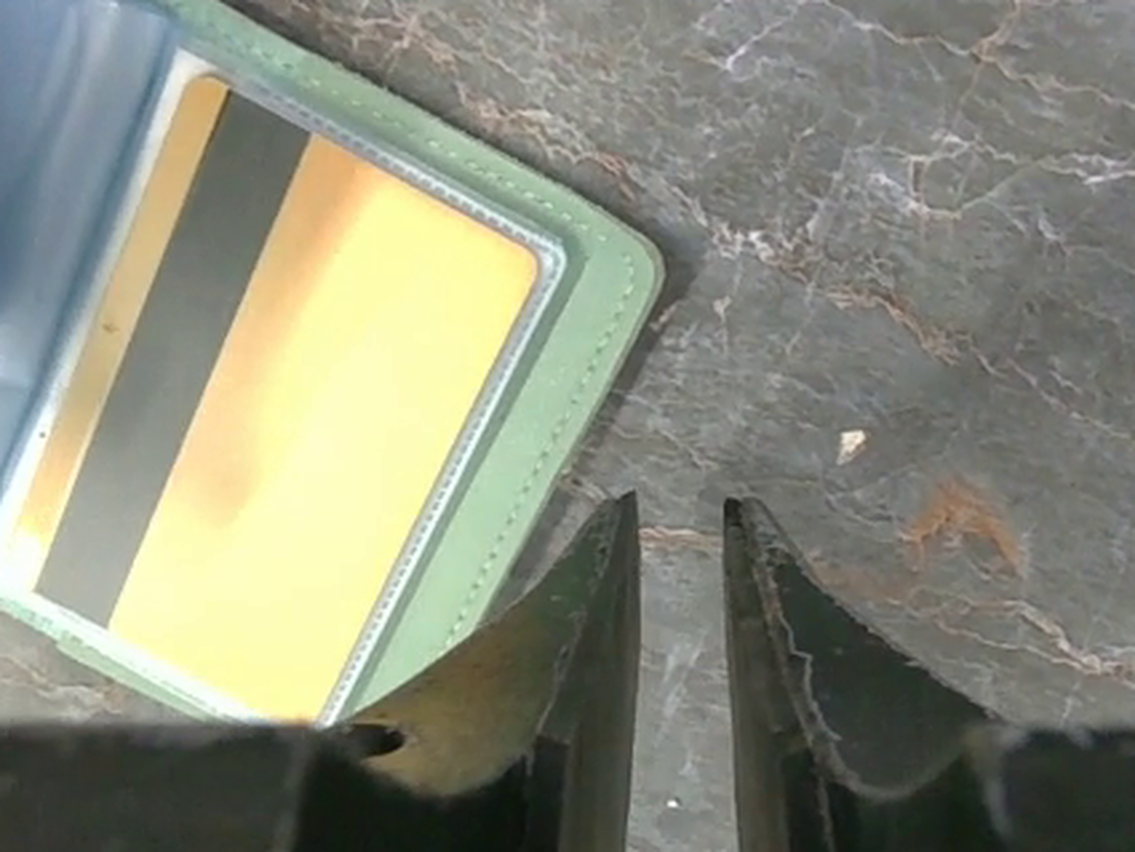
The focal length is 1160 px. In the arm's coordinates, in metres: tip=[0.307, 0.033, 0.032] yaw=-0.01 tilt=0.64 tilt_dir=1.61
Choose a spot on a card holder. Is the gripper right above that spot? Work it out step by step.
Card holder: pixel (228, 460)
Going straight down, the gripper lands at: (688, 461)
Error right in the image ≈ -0.068 m
Error up in the image ≈ 0.000 m
Image right, in the arm's axes = (cos(yaw), sin(yaw)) = (cos(-0.01), sin(-0.01)) = (1.000, -0.010)
Image up, in the arm's axes = (-sin(yaw), cos(yaw)) = (0.010, 1.000)
Move = error right × image right + error up × image up = -0.068 × (1.000, -0.010) + 0.000 × (0.010, 1.000) = (-0.068, 0.001) m
Goal = tip + move = (0.307, 0.033) + (-0.068, 0.001) = (0.239, 0.034) m
Distance to move = √((-0.068)² + 0.001²) = 0.068 m
Lined up (within 0.02 m)? 0.068 ≥ 0.02, so no
